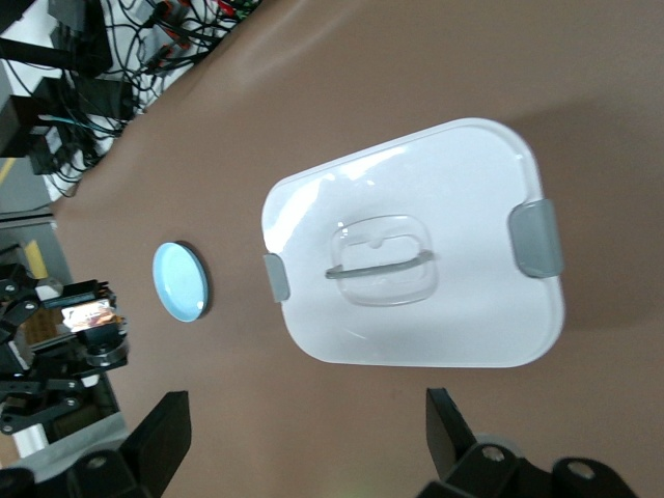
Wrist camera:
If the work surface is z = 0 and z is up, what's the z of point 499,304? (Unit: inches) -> 6.0
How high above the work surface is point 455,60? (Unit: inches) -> 0.0
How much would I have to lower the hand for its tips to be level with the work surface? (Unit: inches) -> 16.2
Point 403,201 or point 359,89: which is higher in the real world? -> point 403,201
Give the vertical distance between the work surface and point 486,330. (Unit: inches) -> 6.0
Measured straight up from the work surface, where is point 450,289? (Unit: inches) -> 6.0
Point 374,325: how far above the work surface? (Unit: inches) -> 5.9
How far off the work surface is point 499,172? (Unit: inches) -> 6.1
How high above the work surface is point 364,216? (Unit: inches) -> 5.9
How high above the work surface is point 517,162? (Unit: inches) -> 6.0
